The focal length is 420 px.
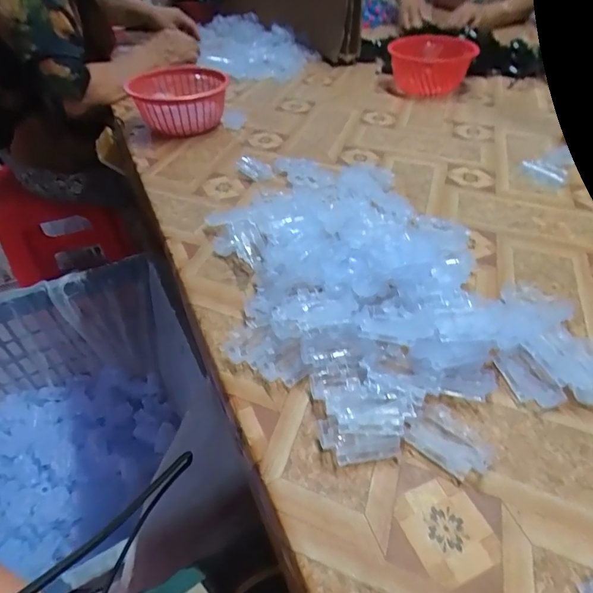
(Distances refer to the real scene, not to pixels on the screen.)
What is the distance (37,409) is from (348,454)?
101.2 cm

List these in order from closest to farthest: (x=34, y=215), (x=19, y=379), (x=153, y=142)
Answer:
(x=153, y=142), (x=19, y=379), (x=34, y=215)

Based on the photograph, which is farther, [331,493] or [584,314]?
[584,314]

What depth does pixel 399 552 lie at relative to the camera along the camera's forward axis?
0.290m

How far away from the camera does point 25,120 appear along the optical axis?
3.267 ft

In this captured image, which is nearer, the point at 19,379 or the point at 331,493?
the point at 331,493

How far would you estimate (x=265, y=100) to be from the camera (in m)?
0.938

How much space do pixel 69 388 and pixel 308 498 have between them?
1.003 m

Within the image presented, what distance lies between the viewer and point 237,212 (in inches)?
21.88

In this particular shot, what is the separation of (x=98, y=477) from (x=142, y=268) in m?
0.483

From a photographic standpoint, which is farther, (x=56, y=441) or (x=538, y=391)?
(x=56, y=441)

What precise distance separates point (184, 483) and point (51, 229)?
117.6 cm

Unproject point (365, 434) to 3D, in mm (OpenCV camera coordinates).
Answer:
(55, 110, 336)

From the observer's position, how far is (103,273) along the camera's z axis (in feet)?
3.268

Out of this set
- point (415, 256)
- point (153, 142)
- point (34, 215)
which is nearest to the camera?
point (415, 256)

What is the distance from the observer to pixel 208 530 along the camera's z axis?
598 millimetres

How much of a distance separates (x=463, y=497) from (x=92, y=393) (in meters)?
1.018

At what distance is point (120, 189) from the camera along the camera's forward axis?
1.197 m

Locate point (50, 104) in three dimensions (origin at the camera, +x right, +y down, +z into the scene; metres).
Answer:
(-0.542, -0.424, 0.928)

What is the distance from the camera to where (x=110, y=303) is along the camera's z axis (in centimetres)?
105.1

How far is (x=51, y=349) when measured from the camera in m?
1.051

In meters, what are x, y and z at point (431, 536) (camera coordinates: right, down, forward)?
(0.095, 0.169, 0.296)

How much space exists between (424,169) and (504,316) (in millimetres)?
352
